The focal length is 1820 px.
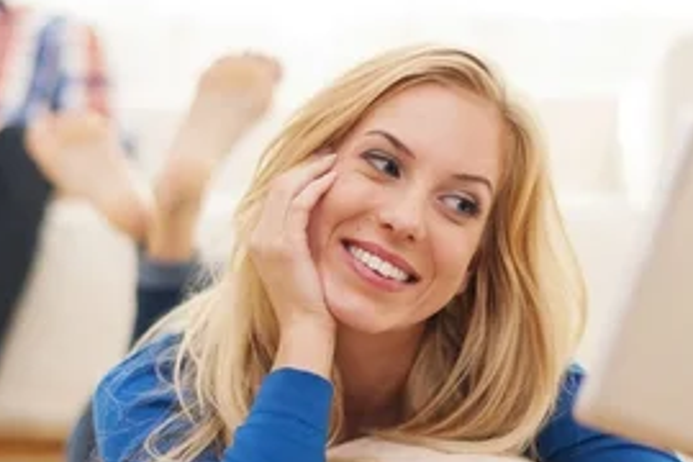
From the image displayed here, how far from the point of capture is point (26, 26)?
9.93ft

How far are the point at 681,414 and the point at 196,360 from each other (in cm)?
48

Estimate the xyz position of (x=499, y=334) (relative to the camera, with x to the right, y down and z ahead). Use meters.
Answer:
(0.12, 0.08, 1.43)

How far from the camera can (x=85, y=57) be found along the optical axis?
3.03 metres

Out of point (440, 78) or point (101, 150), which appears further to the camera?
point (101, 150)

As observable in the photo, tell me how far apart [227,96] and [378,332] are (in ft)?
2.52

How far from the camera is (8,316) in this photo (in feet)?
8.69

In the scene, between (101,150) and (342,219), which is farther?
(101,150)

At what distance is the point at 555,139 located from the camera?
124 inches

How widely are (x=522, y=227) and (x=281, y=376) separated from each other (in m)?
0.25

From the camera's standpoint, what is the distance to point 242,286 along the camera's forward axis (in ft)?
4.66

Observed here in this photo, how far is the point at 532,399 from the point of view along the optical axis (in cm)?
146

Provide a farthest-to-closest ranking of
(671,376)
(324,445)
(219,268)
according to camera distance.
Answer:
(219,268) > (324,445) > (671,376)

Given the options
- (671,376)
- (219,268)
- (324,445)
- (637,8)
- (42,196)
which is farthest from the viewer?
(637,8)

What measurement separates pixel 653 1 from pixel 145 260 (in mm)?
1957

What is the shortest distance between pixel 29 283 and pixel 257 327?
1356 mm

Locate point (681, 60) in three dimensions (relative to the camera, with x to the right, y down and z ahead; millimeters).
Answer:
(488, -248, 2675)

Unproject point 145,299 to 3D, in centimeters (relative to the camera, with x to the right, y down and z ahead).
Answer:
(-23, 8, 209)

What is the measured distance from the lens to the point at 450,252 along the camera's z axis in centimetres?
133

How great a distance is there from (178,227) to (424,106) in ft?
2.49

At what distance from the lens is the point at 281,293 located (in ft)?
4.34

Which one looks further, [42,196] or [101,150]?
[42,196]

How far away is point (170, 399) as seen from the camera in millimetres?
1428
